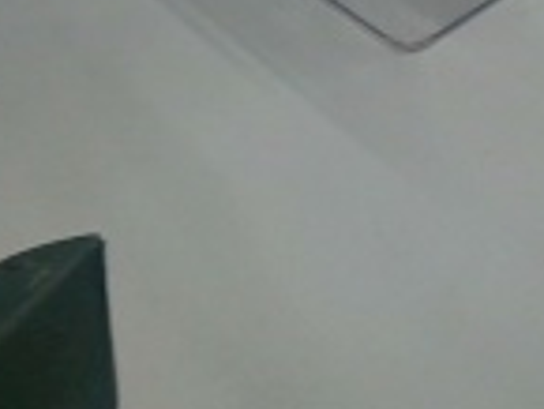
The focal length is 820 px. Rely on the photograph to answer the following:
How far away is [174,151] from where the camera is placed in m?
0.258

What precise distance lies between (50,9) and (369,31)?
11.9 centimetres

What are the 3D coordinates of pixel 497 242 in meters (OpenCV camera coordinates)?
(0.062, 0.010, 0.218)

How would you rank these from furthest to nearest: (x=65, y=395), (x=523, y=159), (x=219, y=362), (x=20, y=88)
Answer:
(x=20, y=88), (x=523, y=159), (x=219, y=362), (x=65, y=395)

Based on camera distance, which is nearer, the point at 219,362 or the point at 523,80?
the point at 219,362

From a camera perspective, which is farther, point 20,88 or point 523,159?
point 20,88

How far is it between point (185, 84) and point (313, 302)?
0.098m

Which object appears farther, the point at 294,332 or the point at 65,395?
the point at 294,332

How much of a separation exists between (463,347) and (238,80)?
12.2cm

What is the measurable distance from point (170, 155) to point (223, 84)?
34 millimetres

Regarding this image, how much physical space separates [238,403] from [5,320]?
132 mm

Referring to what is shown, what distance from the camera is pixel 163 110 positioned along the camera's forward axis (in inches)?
10.63

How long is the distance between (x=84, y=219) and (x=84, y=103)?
50 mm

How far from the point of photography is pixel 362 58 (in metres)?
0.272

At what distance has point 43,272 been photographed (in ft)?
0.276

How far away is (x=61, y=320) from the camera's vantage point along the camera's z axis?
3.23 inches

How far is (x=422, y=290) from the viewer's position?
8.33 inches

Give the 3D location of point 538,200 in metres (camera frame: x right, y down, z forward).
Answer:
(0.076, -0.001, 0.225)

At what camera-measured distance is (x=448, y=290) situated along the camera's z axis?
0.690 feet

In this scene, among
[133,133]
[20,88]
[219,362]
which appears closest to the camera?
[219,362]

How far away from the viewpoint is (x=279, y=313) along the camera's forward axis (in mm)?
214

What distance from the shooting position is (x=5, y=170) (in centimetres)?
26.2

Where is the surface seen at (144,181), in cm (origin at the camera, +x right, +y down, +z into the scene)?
(-3.7, -0.7, 25.1)
